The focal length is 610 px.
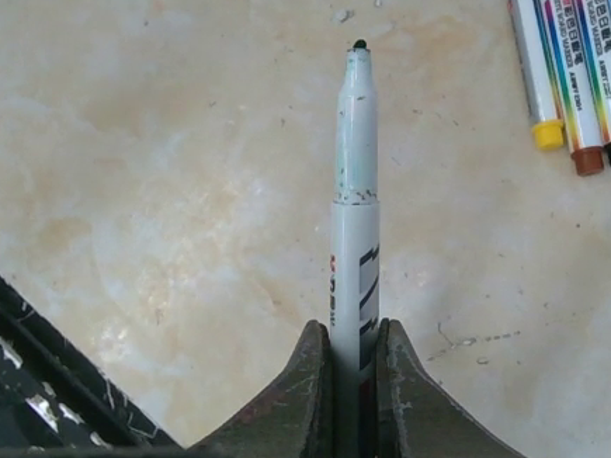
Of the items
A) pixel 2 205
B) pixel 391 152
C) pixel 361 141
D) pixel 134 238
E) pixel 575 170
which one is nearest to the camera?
pixel 361 141

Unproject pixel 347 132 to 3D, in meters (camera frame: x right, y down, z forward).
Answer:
(0.010, -0.021, 0.137)

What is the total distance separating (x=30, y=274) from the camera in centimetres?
25.8

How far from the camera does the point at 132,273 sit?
0.801ft

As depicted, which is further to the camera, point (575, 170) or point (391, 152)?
point (391, 152)

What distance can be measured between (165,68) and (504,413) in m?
0.185

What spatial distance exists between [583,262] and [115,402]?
179 millimetres

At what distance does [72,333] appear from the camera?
0.248 meters

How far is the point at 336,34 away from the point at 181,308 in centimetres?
11.9

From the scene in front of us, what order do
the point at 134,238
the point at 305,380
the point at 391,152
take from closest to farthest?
the point at 305,380 → the point at 391,152 → the point at 134,238

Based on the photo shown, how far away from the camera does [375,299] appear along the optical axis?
0.459 feet

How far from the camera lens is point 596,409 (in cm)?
18.5

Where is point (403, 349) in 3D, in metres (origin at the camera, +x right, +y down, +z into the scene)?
(0.020, 0.024, 0.119)

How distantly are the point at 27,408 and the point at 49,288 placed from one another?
1.84 inches

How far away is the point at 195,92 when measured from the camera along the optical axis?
0.815 ft

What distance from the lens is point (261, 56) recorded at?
0.242 metres

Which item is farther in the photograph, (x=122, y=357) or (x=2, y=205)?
(x=2, y=205)

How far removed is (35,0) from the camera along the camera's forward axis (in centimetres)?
27.9

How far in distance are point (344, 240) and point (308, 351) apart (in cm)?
3.0

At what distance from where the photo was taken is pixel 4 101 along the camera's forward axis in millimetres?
276

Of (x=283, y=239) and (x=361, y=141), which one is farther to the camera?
(x=283, y=239)

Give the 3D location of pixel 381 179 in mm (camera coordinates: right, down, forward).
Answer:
(28, -18, 219)

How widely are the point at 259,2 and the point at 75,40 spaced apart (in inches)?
3.24
